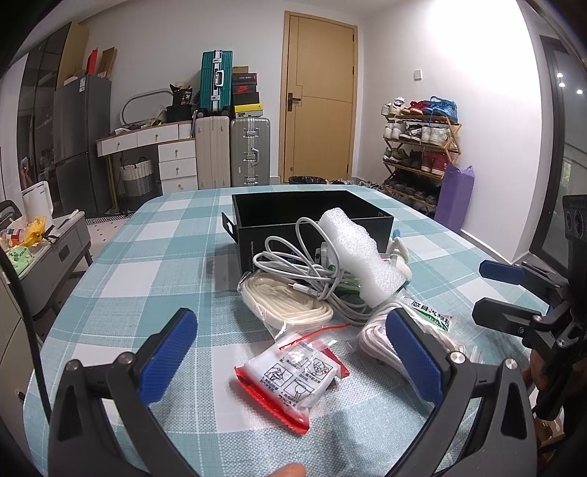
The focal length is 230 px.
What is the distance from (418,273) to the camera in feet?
0.89

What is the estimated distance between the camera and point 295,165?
8.199ft

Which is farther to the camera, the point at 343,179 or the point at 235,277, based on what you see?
the point at 343,179

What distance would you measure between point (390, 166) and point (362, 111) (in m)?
0.95

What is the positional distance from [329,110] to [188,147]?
162.3cm

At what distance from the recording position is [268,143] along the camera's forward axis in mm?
1827

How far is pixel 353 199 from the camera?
0.32 m

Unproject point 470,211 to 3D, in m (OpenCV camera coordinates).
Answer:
(1.276, -0.237, 1.230)

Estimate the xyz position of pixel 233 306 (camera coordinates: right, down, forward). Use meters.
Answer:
(-0.058, 0.062, 0.211)

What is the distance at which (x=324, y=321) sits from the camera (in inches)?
6.68

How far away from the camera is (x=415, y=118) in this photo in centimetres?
133.1

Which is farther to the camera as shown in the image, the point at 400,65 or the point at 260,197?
the point at 400,65

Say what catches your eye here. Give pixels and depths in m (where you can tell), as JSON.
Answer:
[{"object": "open black box", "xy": [312, 217]}, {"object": "shoe rack", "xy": [418, 154], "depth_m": 1.478}, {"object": "white pack", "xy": [293, 382], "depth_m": 0.119}]

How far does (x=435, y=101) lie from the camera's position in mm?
1146

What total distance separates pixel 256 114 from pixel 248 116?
8.1 centimetres

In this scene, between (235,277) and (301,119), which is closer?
(235,277)

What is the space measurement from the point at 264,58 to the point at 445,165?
80.49 inches

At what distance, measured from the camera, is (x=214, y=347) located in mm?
165
